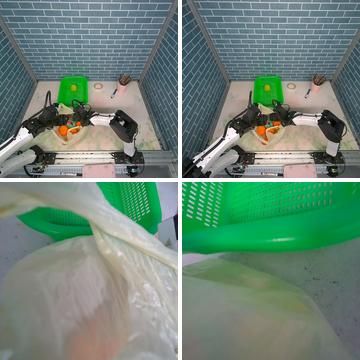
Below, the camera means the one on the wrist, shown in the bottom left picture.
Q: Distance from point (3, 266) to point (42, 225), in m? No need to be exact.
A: 0.13 metres
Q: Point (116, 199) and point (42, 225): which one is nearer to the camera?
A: Point (42, 225)
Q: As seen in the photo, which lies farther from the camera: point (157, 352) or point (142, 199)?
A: Point (142, 199)
